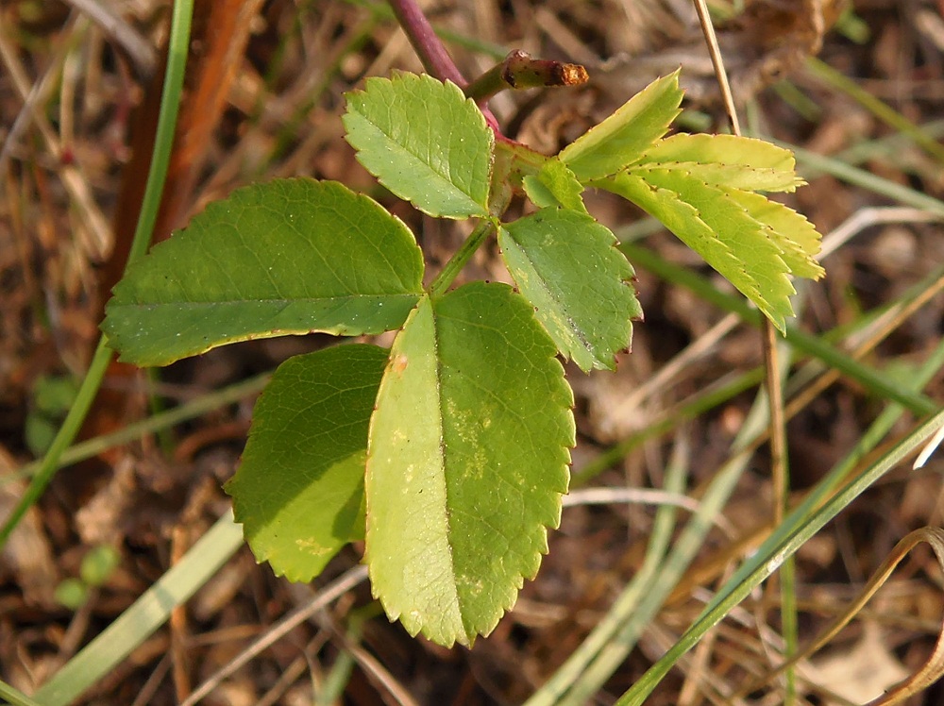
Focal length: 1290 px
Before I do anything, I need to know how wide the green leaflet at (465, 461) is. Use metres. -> 0.014 metres.
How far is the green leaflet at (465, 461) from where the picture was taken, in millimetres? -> 94 millimetres.
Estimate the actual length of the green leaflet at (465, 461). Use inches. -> 1.0 inches.
